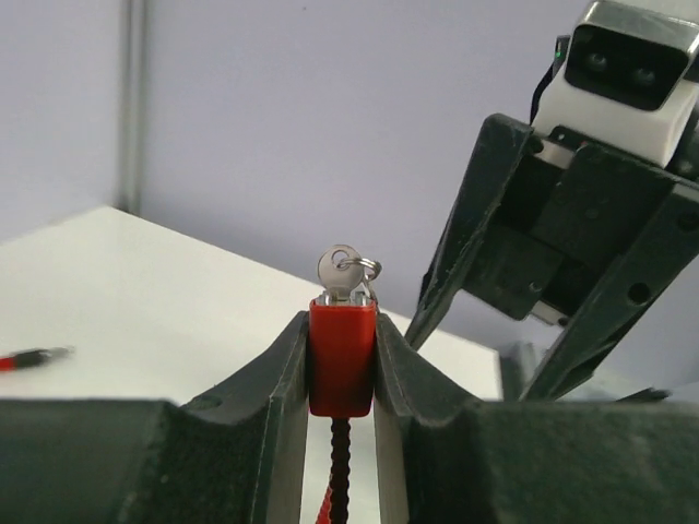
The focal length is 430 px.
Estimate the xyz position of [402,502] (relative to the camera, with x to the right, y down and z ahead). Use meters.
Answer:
(0.008, 0.038, 0.068)

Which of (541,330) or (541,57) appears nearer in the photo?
(541,57)

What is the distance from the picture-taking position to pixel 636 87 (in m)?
0.162

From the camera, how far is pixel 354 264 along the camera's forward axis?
0.407 feet

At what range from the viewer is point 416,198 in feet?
2.135

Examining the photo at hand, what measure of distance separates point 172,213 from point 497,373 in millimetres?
608

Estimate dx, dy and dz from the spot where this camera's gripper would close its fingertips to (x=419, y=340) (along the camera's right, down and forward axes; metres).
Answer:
(0.035, 0.015, 0.048)

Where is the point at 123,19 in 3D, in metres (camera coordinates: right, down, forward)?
(-0.335, -0.366, 0.618)

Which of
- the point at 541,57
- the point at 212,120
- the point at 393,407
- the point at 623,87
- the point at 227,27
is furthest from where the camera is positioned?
the point at 212,120

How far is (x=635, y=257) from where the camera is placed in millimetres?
165

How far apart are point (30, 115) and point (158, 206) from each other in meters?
0.250

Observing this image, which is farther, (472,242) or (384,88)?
(384,88)

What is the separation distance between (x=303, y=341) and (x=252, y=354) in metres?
0.416

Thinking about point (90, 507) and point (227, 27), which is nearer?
point (90, 507)

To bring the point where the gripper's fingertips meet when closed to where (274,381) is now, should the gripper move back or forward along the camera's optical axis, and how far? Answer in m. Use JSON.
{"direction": "back", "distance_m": 0.062}

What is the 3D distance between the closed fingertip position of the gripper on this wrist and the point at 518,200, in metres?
0.112

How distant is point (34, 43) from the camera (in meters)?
0.510

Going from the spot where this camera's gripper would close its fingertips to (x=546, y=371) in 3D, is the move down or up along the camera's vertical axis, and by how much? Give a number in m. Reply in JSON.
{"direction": "down", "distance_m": 0.023}

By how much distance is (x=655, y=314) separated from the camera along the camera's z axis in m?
0.638

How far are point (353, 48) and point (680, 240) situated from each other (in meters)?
0.532

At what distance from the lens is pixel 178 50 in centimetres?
64.1

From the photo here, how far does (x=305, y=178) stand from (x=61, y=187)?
0.363 metres

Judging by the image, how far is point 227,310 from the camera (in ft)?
1.866

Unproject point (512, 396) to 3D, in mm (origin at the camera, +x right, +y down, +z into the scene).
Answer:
(227, 182, 596)

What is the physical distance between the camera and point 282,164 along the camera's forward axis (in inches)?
26.72

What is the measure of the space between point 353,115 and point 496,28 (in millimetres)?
217

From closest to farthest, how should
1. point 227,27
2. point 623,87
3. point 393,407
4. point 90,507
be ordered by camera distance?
point 90,507 < point 393,407 < point 623,87 < point 227,27
